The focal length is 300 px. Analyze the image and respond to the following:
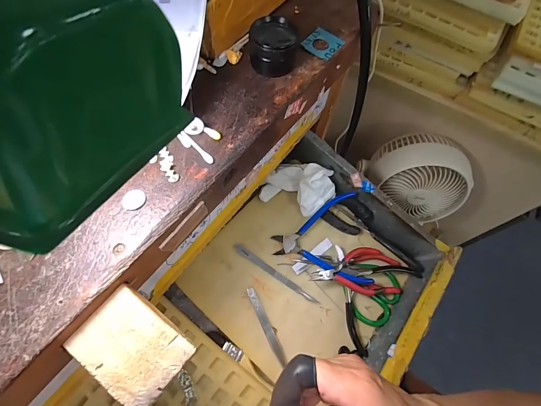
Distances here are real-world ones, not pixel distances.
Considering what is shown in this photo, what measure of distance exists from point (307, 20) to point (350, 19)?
4.2 cm

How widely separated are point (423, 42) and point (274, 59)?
0.442 metres

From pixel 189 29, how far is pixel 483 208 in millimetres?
817

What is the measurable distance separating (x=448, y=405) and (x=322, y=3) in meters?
0.395

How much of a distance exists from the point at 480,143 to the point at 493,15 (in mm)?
267

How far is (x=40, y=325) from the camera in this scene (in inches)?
6.47

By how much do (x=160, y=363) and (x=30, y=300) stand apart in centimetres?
8.3

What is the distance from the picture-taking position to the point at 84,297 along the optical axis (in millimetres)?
172

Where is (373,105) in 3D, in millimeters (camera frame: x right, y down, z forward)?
(233, -221, 671)

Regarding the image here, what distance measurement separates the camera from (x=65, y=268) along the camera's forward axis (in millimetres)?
179

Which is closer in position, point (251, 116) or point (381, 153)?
point (251, 116)

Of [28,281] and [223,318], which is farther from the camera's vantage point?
[223,318]

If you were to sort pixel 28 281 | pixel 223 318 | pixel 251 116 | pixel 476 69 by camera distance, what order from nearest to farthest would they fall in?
pixel 28 281 → pixel 251 116 → pixel 223 318 → pixel 476 69

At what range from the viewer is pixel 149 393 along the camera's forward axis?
17.2 cm

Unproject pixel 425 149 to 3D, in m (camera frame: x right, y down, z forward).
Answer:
(0.299, -0.104, 0.574)

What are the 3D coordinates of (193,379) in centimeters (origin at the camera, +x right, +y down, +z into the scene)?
(-9.5, 21.7, 36.3)

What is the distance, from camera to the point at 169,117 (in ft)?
0.294

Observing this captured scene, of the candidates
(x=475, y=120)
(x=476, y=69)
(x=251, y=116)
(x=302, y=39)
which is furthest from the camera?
(x=475, y=120)

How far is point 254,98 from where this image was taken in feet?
0.809

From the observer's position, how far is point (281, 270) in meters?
0.419

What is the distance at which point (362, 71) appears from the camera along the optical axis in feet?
1.062

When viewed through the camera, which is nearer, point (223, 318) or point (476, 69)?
point (223, 318)

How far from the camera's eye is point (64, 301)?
0.560ft
